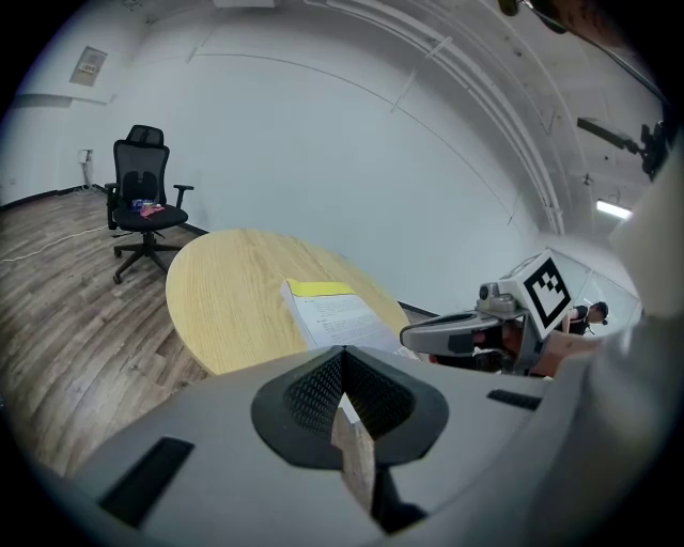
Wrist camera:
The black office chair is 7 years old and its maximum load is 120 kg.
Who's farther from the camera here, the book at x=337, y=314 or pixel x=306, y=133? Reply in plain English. Pixel x=306, y=133.
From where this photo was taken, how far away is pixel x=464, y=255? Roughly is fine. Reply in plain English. It's 209 cm away.
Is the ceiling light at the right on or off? On
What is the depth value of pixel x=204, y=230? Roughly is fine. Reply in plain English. It's roughly 153 cm from the lens.
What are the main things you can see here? A round-edged wooden table, a stack of paper, an office chair, grippers and a person
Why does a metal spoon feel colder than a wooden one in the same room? Metal conducts heat away from your hand faster than wood does.
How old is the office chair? 7 years
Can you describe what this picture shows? A gripper is held near a light wooden table with a thick stack of printed pages on it, in a white-walled room with a black office chair and a second gripper bearing a black and white marker.
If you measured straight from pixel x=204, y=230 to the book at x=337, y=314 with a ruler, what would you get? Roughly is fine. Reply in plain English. roughly 211 cm
